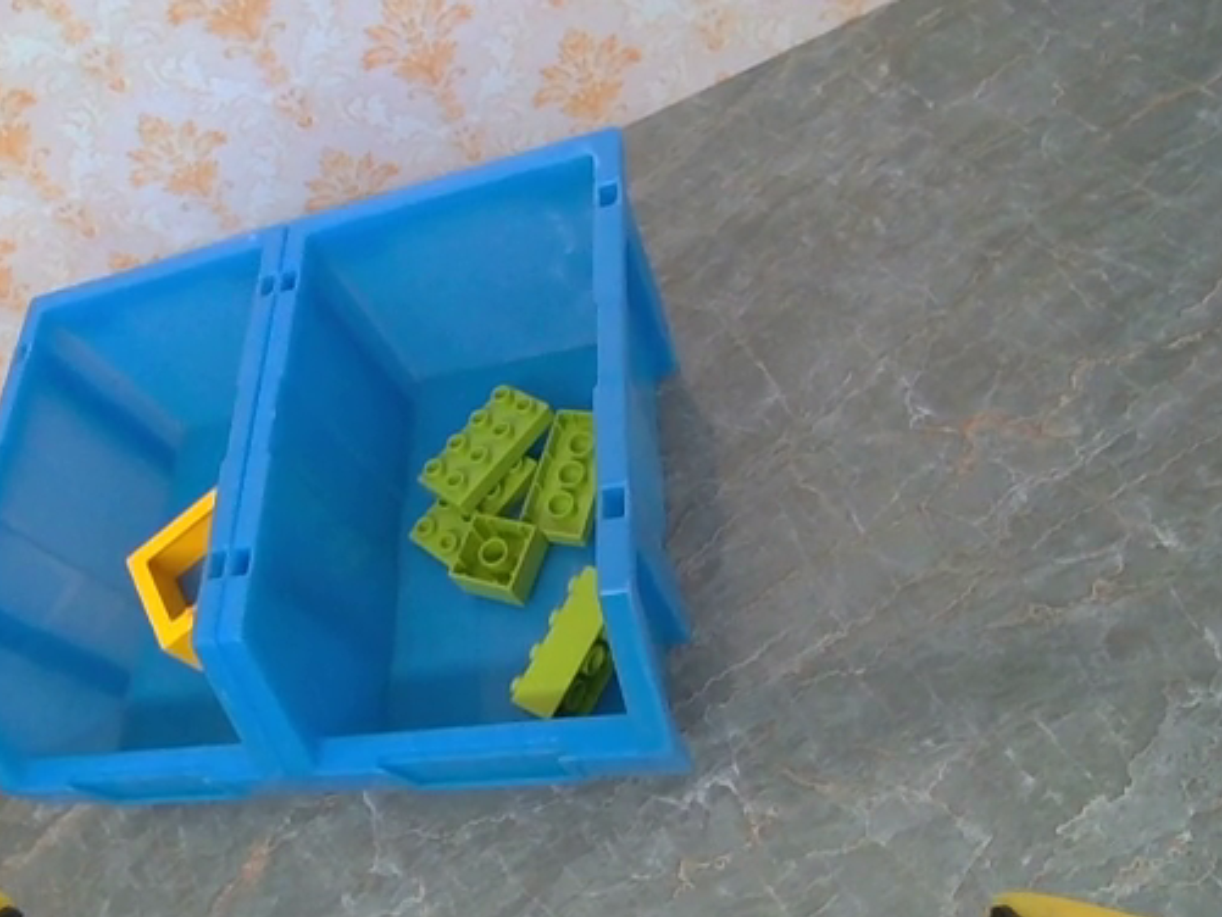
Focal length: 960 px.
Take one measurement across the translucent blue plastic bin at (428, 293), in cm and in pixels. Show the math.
True size ≈ 24.9 cm
Edges: (419, 187), (447, 787)
Size in the image = √((447 − 419)² + (787 − 187)²) = 601 px
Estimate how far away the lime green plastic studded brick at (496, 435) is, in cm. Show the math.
True size ≈ 6.3 cm
Edges: (440, 496), (531, 398)
Size in the image = √((531 − 440)² + (496 − 398)²) = 134 px
Depth = focal length × true size / size in the image = 960 × 6.3 / 134 = 45.1 cm
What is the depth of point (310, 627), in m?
0.38
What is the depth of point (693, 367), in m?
0.45
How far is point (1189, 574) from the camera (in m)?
0.34
